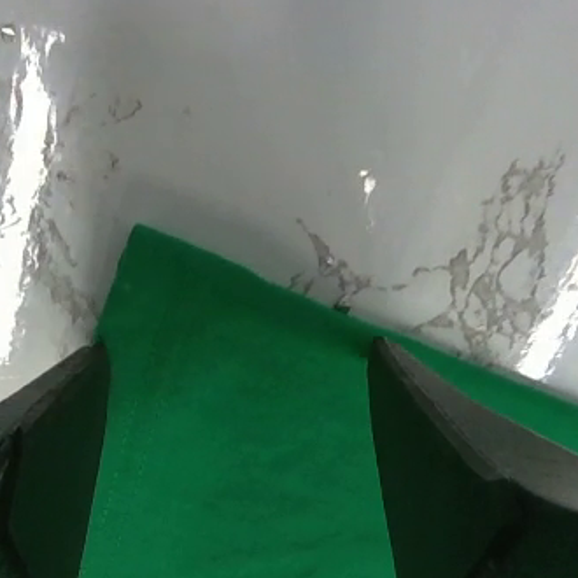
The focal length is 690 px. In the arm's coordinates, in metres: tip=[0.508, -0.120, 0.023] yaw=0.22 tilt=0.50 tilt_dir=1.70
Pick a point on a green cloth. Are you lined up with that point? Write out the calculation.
Green cloth: at (239, 561)
Going straight down, the gripper lands at: (233, 343)
Error right in the picture ~ 0.001 m
Error up in the picture ~ -0.069 m
Picture right, in the arm's axes = (cos(yaw), sin(yaw)) = (cos(0.22), sin(0.22)) = (0.976, 0.218)
Picture up, in the arm's axes = (-sin(yaw), cos(yaw)) = (-0.218, 0.976)
Move = error right * picture right + error up * picture up = 0.001 * (0.976, 0.218) + (-0.069) * (-0.218, 0.976) = (0.016, -0.067) m
Goal = tip + move = (0.508, -0.120) + (0.016, -0.067) = (0.524, -0.187) m
Distance to move = sqrt(0.016**2 + (-0.067)**2) = 0.069 m
Lined up (within 0.02 m)? 0.069 >= 0.02, so no
